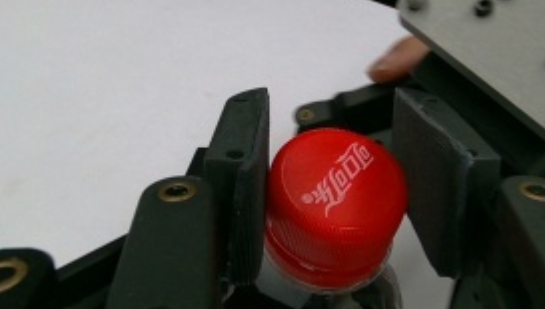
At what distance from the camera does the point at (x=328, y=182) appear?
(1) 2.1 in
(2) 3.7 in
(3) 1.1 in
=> 2
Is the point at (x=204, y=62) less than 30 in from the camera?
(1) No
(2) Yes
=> 2
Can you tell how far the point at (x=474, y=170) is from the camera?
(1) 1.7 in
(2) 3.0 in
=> 2
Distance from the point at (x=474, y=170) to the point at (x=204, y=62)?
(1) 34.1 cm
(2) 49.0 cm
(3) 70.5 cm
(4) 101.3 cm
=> 1
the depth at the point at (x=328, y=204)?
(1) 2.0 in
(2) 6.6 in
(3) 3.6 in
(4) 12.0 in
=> 3
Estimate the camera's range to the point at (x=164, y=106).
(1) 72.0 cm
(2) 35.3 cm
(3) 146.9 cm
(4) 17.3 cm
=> 2
